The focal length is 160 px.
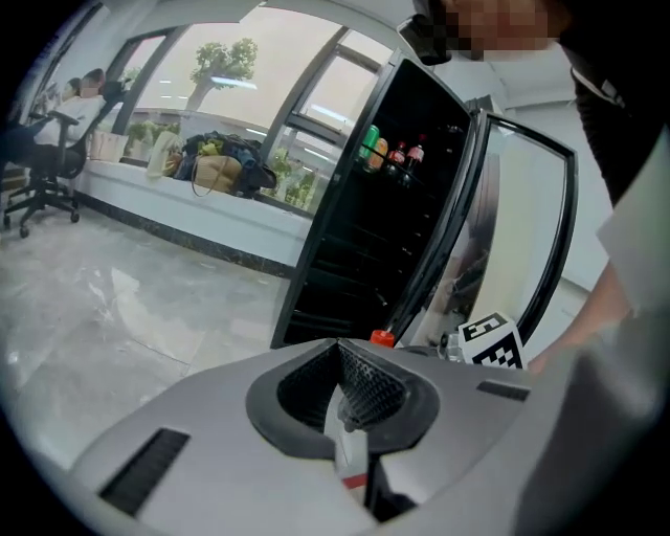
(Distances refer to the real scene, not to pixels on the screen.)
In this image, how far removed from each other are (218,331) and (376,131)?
842 millimetres

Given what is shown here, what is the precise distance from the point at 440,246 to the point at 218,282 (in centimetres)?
95.1

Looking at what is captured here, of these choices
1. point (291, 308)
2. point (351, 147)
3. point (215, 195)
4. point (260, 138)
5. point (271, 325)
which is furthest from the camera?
point (260, 138)

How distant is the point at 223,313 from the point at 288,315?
12.94 inches

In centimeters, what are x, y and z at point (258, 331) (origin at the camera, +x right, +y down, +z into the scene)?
(-29.3, 24.8, 53.6)

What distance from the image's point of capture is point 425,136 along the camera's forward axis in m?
0.465

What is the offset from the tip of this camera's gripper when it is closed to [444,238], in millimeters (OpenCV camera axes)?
(341, -142, 337)

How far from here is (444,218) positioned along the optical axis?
1.420ft

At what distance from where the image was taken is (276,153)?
0.966 m

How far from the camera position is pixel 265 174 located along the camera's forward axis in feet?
2.847

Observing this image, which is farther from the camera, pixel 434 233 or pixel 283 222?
pixel 283 222

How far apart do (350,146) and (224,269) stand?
86.4cm

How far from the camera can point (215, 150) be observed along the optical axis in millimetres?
633

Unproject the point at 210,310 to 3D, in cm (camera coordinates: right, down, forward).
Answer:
(-48.1, 17.3, 50.6)

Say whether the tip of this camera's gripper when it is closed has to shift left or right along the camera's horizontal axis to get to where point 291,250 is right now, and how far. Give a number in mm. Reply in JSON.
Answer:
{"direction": "left", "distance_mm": 280}

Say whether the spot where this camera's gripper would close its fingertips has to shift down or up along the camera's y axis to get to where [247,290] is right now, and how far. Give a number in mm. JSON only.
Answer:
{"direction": "down", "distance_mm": 72}

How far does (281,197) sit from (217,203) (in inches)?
18.29

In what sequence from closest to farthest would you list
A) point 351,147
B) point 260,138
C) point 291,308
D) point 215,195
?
point 351,147 → point 291,308 → point 215,195 → point 260,138

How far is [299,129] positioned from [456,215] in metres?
1.172

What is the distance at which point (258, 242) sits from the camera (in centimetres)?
87.9

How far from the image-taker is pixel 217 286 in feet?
2.114

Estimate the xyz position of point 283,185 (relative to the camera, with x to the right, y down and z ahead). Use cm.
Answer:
(-38.8, -59.0, 106.4)

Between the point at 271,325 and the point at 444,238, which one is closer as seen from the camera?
the point at 444,238

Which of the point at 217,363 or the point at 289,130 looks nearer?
the point at 217,363

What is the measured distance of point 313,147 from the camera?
1010 mm

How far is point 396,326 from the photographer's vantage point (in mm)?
526

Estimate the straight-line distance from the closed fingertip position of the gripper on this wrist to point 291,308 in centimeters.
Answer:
33.2
